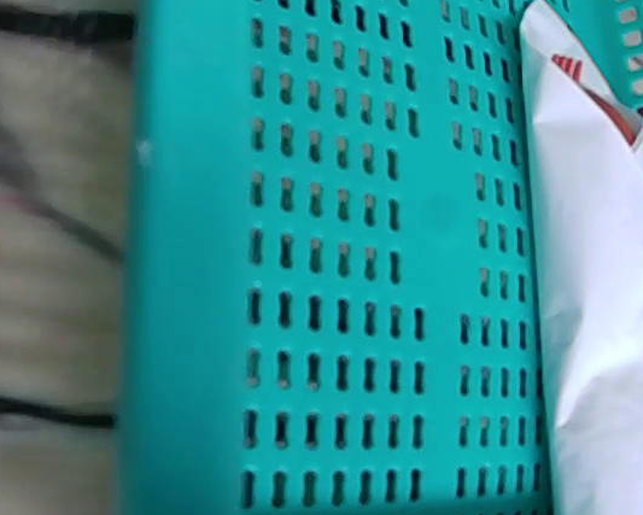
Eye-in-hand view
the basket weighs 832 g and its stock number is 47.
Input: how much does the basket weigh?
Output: the basket weighs 832 g.
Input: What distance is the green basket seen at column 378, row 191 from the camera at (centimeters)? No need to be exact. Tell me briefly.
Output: 23 cm, roughly.
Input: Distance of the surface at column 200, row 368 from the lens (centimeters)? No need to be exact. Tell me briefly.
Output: Close to 8 cm.
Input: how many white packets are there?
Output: there's one white packet.
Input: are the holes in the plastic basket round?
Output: no, the holes are narrow slots rather than round.
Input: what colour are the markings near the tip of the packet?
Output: the markings are red.
